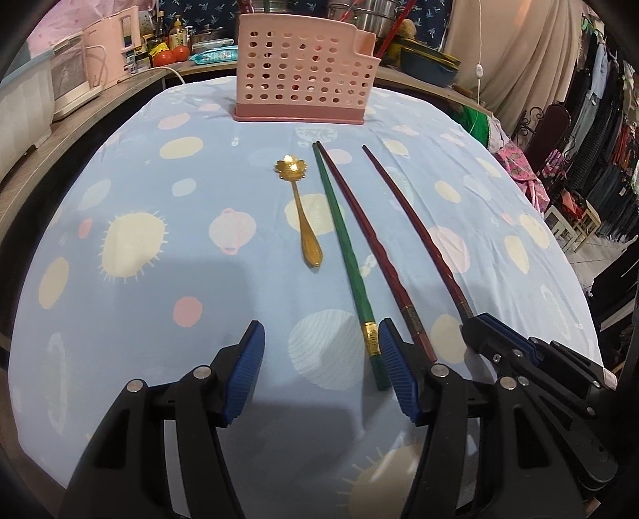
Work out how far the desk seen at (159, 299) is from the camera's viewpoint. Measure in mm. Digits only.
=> 128
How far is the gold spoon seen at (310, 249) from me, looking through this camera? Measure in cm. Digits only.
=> 16.2
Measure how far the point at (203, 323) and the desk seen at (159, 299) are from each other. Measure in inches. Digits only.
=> 1.4
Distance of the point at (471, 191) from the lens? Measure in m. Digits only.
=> 0.253
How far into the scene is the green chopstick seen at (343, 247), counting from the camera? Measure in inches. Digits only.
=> 6.7
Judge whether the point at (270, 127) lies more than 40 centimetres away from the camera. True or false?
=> False.
